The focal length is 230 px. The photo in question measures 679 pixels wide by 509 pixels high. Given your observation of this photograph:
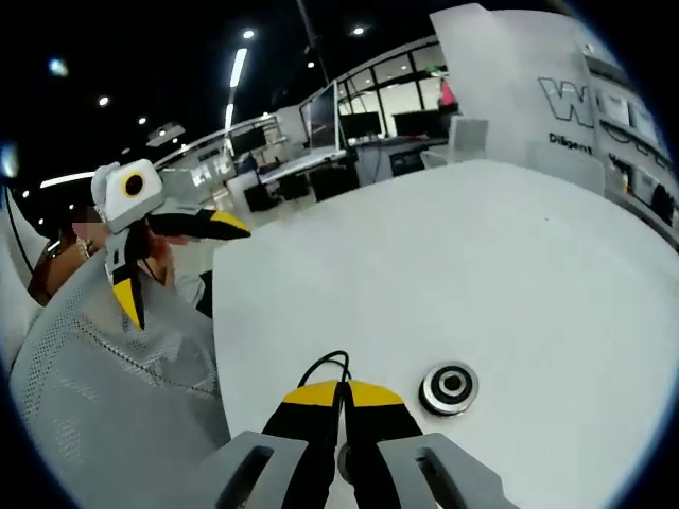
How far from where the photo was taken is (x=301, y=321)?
236 mm

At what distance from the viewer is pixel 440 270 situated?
257 millimetres

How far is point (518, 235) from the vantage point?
0.281 m

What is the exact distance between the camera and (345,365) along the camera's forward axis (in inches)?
7.14

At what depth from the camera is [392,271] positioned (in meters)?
0.276

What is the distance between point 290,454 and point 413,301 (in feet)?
0.671

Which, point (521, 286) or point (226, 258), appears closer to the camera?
point (521, 286)

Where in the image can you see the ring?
[433, 401]

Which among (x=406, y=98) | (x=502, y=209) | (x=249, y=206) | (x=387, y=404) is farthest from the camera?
(x=249, y=206)

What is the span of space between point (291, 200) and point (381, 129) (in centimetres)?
194.0

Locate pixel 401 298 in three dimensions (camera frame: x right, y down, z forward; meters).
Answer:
(0.064, 0.031, 0.236)

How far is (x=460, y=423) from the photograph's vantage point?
0.376 feet

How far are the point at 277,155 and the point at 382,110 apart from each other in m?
2.259

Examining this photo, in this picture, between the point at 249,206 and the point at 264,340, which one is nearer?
the point at 264,340

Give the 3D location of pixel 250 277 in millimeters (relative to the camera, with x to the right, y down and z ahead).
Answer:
(-147, 12, 338)

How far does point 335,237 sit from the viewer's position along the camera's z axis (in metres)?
0.391

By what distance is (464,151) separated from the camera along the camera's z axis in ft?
4.238

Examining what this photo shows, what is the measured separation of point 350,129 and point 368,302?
2.667 metres
